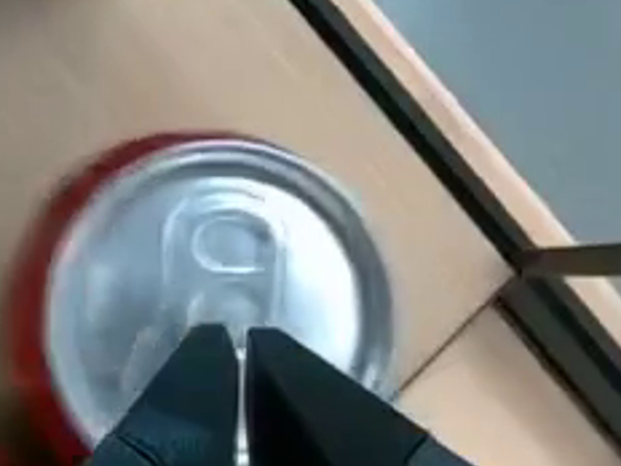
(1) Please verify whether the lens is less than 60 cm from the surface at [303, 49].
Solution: yep
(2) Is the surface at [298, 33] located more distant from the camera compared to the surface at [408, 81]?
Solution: nope
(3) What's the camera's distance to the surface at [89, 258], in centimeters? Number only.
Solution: 12.3
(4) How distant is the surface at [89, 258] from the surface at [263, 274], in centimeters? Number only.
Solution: 2.6
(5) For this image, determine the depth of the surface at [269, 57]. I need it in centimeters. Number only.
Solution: 26.7
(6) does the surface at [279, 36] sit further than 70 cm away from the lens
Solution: nope
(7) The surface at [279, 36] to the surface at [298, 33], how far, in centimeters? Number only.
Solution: 0.6
